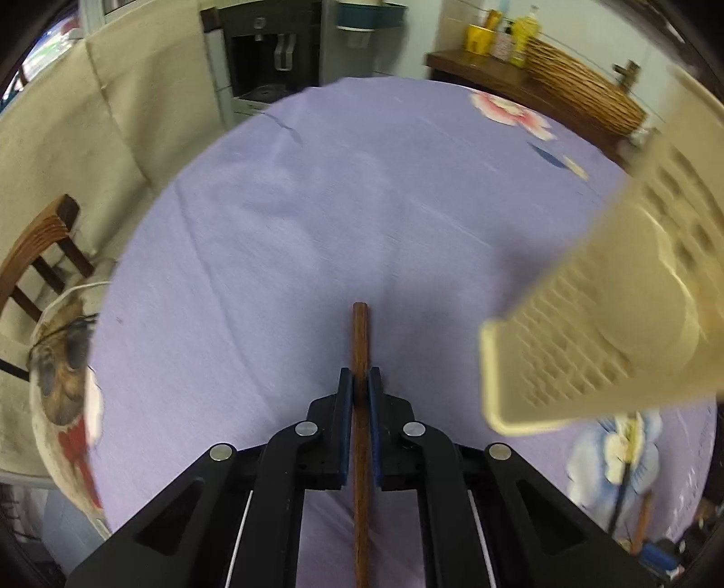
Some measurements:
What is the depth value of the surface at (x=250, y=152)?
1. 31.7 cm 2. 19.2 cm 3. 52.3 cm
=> 2
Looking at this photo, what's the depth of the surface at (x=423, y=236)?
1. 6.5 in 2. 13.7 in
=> 1
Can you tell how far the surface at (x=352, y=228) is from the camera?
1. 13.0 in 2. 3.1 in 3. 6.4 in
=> 3
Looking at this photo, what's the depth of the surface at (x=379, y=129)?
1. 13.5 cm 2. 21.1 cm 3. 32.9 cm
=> 2
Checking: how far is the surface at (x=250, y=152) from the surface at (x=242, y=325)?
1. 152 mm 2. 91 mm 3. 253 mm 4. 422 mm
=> 1
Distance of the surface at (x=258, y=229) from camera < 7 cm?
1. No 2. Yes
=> 1
